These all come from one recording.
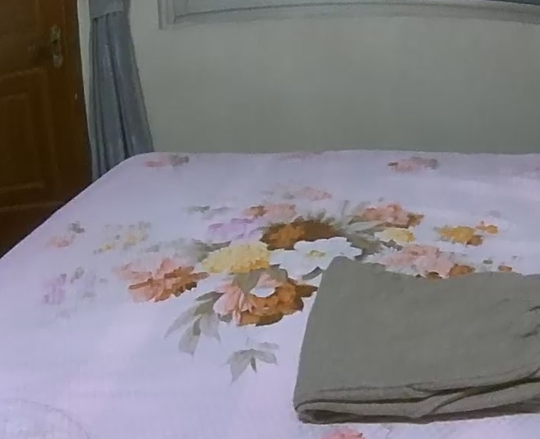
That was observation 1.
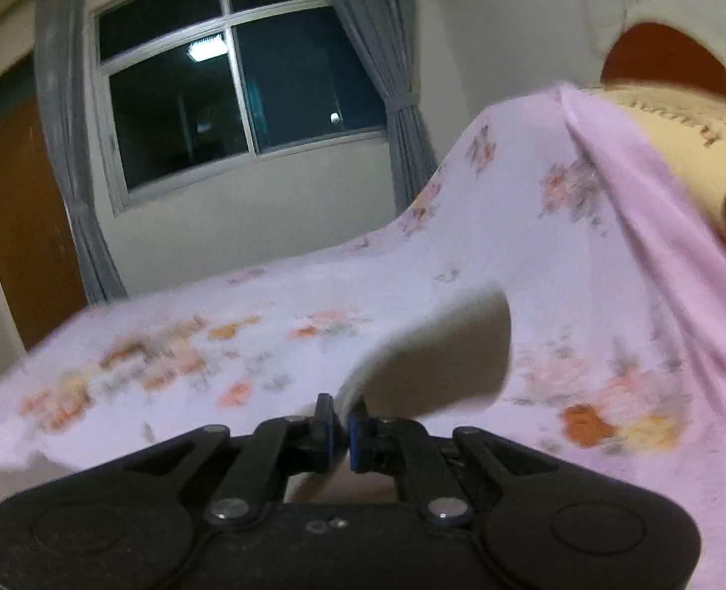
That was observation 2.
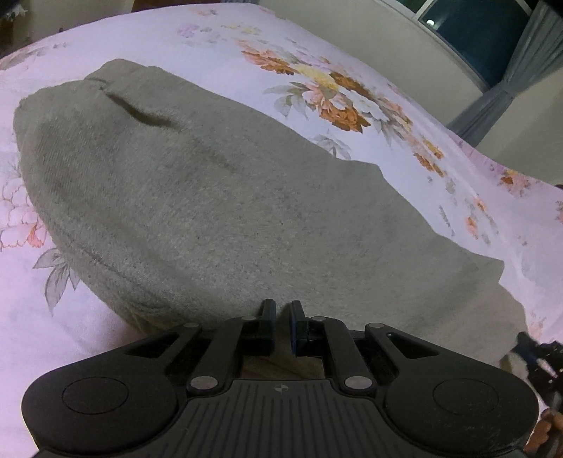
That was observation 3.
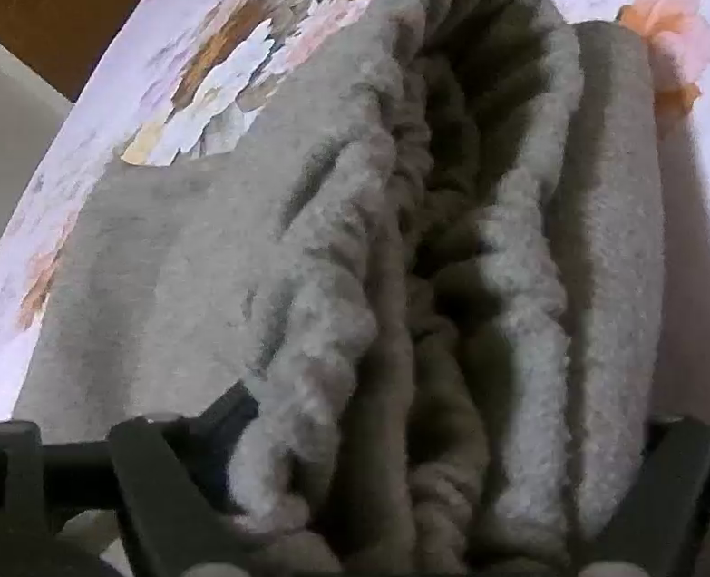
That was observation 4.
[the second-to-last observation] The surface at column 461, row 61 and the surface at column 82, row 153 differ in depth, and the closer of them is the surface at column 82, row 153.
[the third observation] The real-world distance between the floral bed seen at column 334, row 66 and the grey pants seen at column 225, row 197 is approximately 66 centimeters.
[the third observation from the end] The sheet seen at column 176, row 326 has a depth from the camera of 83 centimeters.
